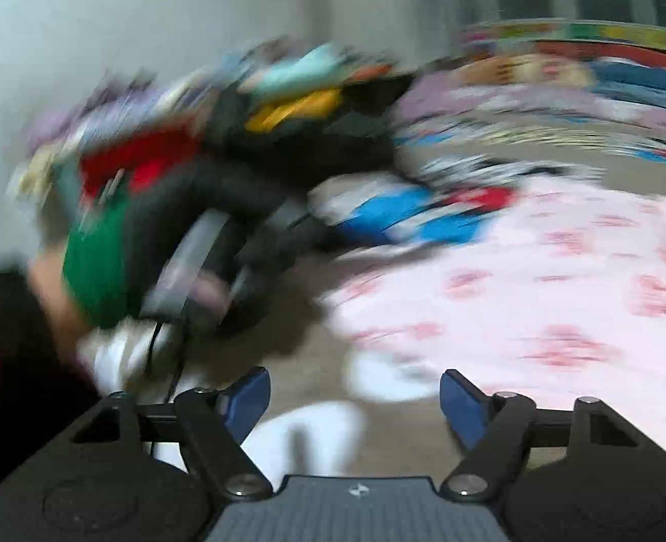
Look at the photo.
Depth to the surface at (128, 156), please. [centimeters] 43.2cm
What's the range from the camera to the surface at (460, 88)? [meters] 1.310m
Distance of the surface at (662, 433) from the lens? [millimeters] 107mm
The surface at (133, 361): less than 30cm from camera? yes
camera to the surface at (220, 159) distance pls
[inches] 8.3in
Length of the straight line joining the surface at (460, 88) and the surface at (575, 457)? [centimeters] 153.2cm
